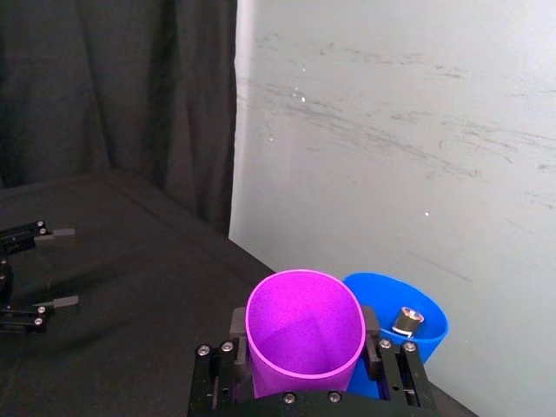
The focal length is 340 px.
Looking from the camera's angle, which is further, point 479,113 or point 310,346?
point 479,113

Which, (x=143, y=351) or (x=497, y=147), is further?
(x=497, y=147)

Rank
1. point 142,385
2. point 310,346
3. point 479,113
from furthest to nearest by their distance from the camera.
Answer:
1. point 479,113
2. point 142,385
3. point 310,346

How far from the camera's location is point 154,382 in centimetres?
33.6

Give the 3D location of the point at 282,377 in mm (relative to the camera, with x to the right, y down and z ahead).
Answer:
(2, 64, 129)

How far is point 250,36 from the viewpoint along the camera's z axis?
0.793 m

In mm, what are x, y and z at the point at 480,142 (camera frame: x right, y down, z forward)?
(316, -103, 528)

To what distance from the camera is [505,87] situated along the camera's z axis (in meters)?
0.486

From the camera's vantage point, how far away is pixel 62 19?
59.2 cm

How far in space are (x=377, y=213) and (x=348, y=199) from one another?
7.1 centimetres

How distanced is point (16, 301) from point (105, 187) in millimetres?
327

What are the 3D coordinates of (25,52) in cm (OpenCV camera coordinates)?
(-43.7, -27.2, 58.8)

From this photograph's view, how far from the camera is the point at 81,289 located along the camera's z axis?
437 millimetres

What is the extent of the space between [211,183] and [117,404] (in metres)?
0.649

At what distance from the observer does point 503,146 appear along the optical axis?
0.508 m

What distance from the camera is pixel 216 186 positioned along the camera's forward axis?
0.919 m

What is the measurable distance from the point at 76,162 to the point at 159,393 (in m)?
0.576

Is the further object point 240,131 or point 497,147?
point 240,131

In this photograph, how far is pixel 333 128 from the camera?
0.711m

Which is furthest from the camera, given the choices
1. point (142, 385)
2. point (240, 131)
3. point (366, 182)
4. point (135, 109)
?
point (240, 131)

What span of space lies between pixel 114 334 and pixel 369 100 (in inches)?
21.92

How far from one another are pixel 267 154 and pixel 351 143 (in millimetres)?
254

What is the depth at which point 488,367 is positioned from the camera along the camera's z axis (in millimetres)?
626
